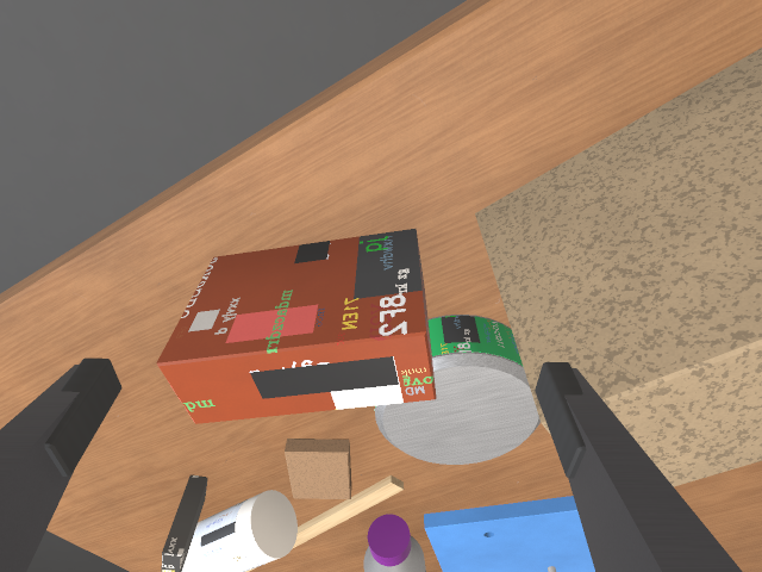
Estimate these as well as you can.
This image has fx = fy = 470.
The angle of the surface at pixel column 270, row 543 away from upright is 0 degrees.
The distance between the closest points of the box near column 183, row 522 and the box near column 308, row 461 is 2.4 inches.
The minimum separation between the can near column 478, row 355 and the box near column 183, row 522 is 6.0 inches.
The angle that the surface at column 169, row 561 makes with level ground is 0 degrees.
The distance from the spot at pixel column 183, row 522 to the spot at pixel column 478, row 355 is 8.9 inches.
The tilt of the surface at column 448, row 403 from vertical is 90 degrees.
